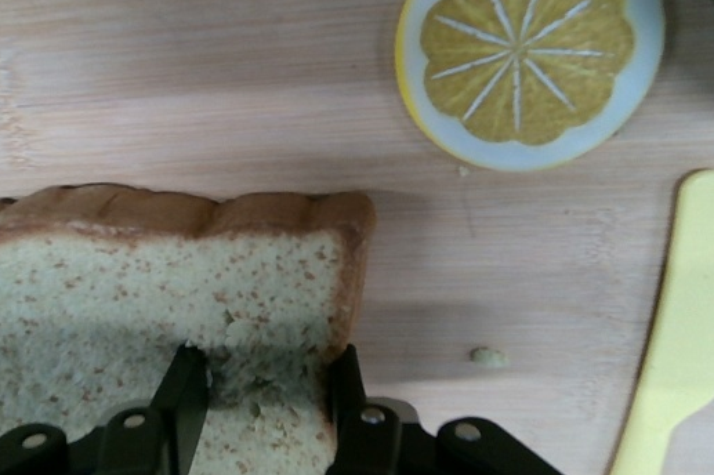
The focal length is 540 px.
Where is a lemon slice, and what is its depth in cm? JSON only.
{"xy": [531, 28], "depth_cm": 12.0}
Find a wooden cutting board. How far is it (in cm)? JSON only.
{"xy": [218, 66], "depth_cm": 13.6}
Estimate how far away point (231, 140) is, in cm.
14.3
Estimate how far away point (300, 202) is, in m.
0.14
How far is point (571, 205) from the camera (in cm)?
13.8
